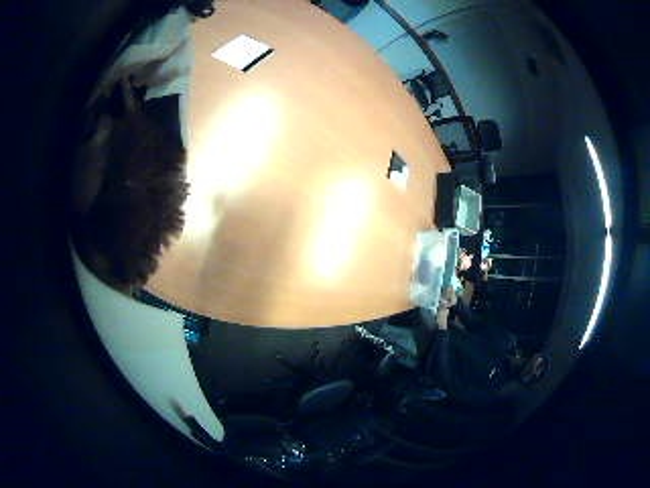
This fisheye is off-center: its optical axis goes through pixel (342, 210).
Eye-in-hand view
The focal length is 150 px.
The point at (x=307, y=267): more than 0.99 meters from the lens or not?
no
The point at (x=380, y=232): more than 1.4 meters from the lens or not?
no
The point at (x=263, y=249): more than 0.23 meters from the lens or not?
yes
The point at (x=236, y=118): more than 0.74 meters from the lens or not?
no
